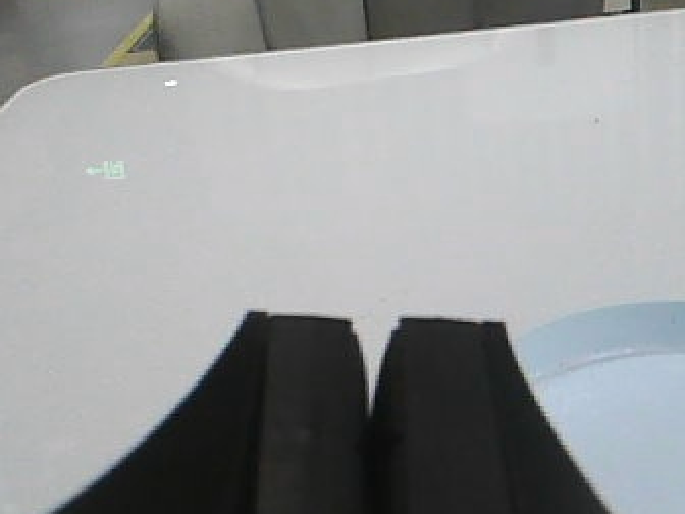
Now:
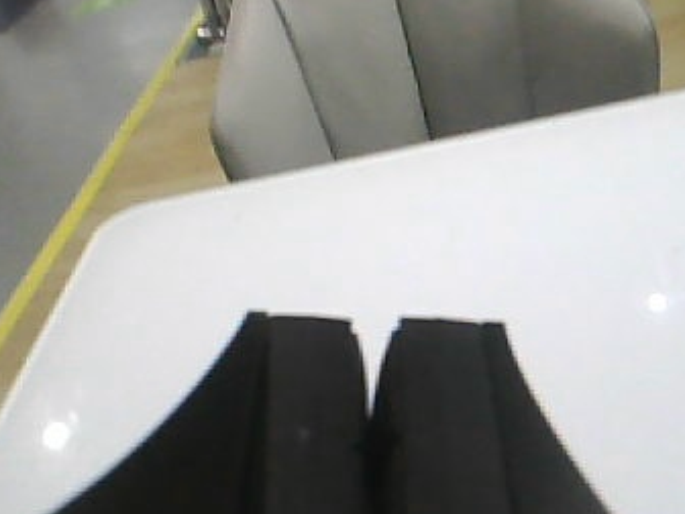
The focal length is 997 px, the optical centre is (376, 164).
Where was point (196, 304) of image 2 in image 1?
[115, 142]
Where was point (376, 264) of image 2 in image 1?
[302, 118]
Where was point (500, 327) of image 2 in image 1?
on the gripper
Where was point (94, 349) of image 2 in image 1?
[3, 170]
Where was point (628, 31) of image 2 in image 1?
out of view
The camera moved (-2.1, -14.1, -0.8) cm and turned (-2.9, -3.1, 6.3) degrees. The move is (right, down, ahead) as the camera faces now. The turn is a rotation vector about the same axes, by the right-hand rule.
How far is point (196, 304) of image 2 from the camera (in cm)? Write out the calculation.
Match in image 1: (115, 142)
Lens distortion: small
Without the rotation = (115, 142) rotated by (2.9, 3.1, -6.3) degrees = (168, 118)
Parallax in y = 118 - 304 = -186 px
Pixels from centre = 118 - 164 = -46 px
Depth = (focal length * move down - pixels from centre * move ahead) / parallax = (997 * (-14.1) - (-46) * (-0.8)) / (-186) = (-14057.7 - 36.8) / (-186) = -14094.5 / (-186) = 75.8 cm
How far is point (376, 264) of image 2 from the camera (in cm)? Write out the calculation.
Match in image 1: (302, 118)
Lens distortion: small
Without the rotation = (302, 118) rotated by (2.9, 3.1, -6.3) degrees = (348, 73)
Parallax in y = 73 - 264 = -191 px
Pixels from centre = 73 - 164 = -91 px
Depth = (focal length * move down - pixels from centre * move ahead) / parallax = (997 * (-14.1) - (-91) * (-0.8)) / (-191) = (-14057.7 - 72.8) / (-191) = -14130.5 / (-191) = 74.0 cm
